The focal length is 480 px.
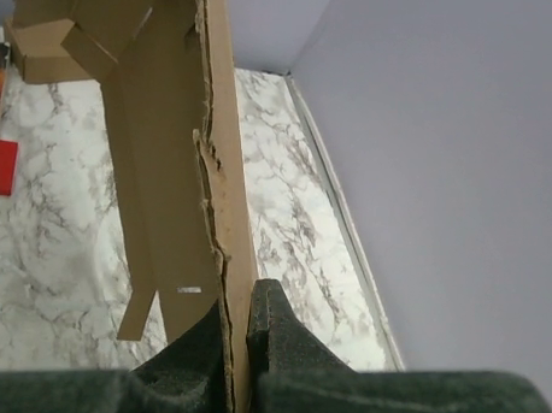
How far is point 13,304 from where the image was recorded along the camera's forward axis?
0.573m

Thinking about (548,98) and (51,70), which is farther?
(51,70)

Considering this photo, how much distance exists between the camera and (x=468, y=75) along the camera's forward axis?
708 mm

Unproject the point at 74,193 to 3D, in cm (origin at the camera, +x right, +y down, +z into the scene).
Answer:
(-29.5, -1.9, 69.3)

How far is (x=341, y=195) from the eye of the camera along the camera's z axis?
94.3 cm

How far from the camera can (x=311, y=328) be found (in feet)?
2.440

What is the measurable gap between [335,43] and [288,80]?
0.475ft

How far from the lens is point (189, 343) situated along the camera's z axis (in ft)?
0.297

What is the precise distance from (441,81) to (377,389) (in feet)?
2.596

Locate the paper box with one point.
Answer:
[170,178]

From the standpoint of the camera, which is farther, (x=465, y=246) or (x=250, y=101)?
(x=250, y=101)

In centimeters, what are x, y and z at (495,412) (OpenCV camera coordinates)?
(1.5, 1.4, 3.2)

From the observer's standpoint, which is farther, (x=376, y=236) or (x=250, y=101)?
(x=250, y=101)

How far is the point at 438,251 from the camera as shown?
746 mm

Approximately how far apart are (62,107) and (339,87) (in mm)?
525

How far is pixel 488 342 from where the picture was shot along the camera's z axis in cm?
66.1

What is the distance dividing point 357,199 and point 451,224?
0.749ft

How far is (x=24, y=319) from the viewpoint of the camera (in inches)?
22.38
